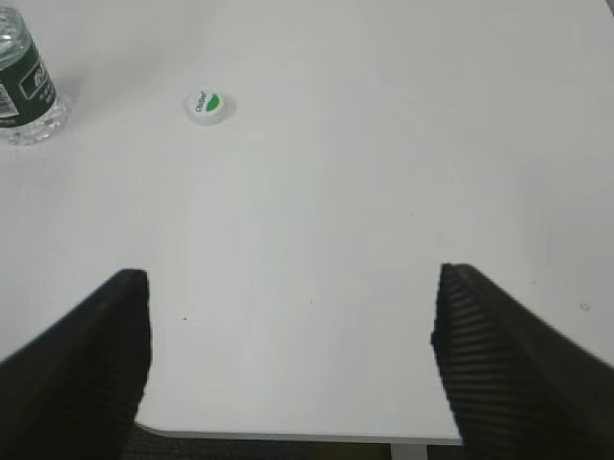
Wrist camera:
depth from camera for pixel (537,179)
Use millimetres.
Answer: approximately 439 mm
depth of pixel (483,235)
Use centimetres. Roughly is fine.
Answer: approximately 41 cm
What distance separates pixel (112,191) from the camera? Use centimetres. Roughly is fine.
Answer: approximately 42 cm
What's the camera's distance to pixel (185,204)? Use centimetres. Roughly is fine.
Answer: approximately 41 cm
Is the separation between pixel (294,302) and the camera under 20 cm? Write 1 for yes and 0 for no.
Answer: 0
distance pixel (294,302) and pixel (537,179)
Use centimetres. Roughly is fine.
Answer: approximately 22 cm
